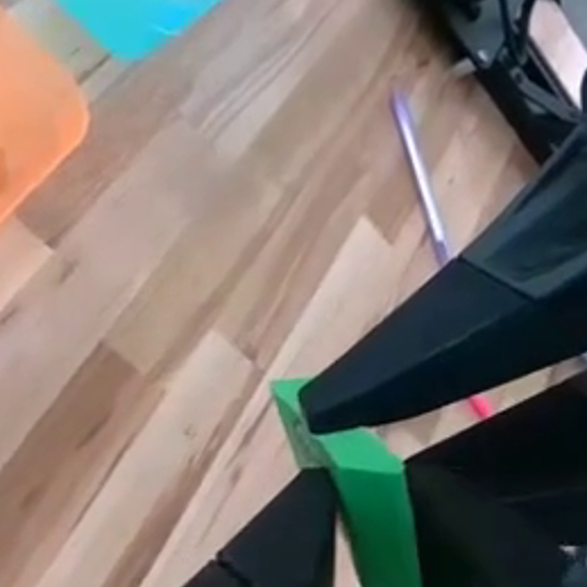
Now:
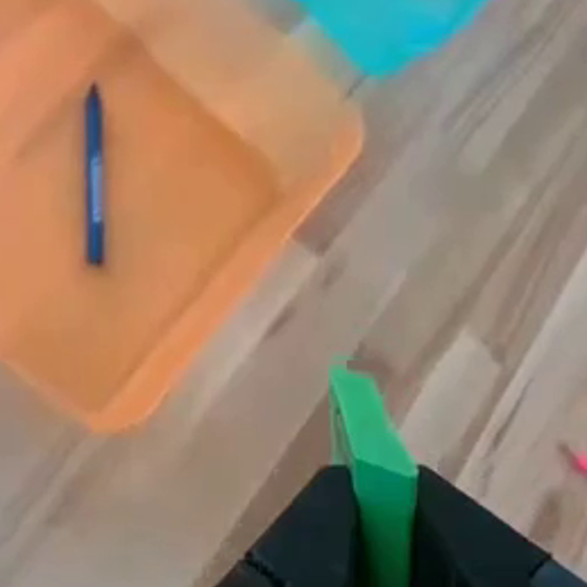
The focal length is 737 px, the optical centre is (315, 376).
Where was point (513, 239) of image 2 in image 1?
[267, 236]
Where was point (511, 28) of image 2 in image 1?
[270, 21]
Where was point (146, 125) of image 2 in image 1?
out of view
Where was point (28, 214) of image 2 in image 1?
out of view
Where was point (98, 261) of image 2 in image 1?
out of view
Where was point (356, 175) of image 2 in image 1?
[96, 162]
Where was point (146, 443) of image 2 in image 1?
out of view
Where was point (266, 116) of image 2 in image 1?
out of view
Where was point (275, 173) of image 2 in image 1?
out of view
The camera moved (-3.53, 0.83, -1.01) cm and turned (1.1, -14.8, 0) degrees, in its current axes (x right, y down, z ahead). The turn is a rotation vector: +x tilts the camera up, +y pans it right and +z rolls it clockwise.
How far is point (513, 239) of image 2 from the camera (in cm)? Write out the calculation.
Same point in image 1: (267, 236)
Lens distortion: small
Without the rotation = (267, 236) rotated by (-1.1, 14.8, 0) degrees = (459, 248)
Disparity in x = 459 - 513 = -54 px
Pixels from centre = 459 - 315 = 144 px
Depth = (focal length * move right - pixels from centre * move ahead) / disparity = (737 * (-3.53) - 144 * (-1.01)) / (-54) = (-2601.61 - (-145.44)) / (-54) = -2456.17 / (-54) = 45.5 cm
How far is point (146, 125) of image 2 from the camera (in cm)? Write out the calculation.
Same point in image 1: out of view, so can't triangulate
Estimated depth: about 36.3 cm
